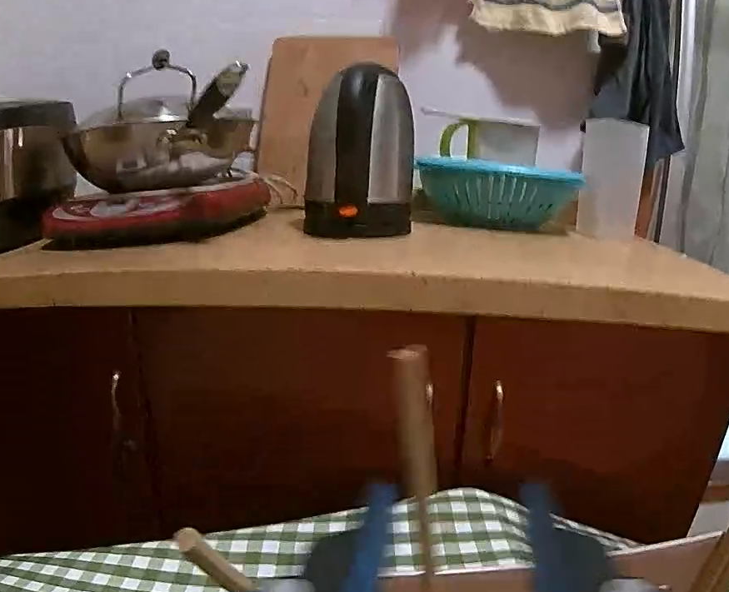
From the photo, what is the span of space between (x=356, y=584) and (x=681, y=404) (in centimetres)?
59.0

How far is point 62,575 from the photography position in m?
0.333

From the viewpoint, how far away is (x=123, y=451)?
1.863 feet

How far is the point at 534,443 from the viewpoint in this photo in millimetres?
543

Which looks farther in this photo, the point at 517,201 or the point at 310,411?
the point at 517,201

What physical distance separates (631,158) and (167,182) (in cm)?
72.9

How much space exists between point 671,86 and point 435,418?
2.761ft

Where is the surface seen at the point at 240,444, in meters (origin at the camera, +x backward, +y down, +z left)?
(-0.556, 0.163, 0.145)

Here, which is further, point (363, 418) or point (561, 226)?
point (561, 226)

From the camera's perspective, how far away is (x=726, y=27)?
3.587 feet

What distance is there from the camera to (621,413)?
20.82 inches

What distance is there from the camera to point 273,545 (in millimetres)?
397

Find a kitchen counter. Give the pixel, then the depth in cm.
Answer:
(359, 273), 48.7 cm

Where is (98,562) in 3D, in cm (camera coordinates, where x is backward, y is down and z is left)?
(-35.9, 21.4, 24.3)

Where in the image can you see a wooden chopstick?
(421,498)

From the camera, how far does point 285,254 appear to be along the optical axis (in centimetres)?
55.9

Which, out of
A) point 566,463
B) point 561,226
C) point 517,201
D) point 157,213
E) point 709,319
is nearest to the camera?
point 709,319

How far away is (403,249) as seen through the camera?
23.38 inches

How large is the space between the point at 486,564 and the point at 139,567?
29.7cm
